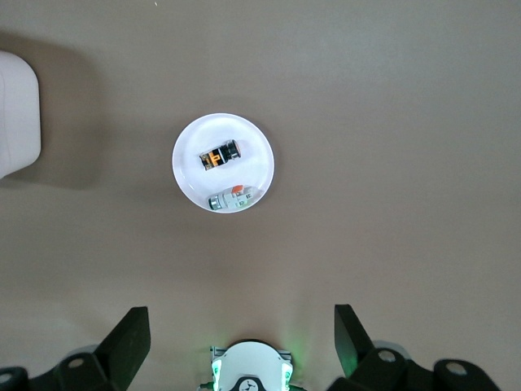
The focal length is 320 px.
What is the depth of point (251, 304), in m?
0.685
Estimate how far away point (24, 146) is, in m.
0.520
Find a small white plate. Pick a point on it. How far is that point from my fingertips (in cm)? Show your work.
Where the fingertips would meet: at (241, 311), depth ≈ 16.4 cm
Small white plate: at (208, 132), depth ≈ 55.7 cm
Ahead = object depth - fingertip depth = 55.7 - 16.4 = 39.3 cm
Right of the fingertips ≈ -8.4 cm
Down from the fingertips ≈ -17.3 cm
Distance = √(ahead² + right² + down²) = √(39.3² + (-8.4)² + (-17.3)²) = 43.8 cm
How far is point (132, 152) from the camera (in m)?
0.584
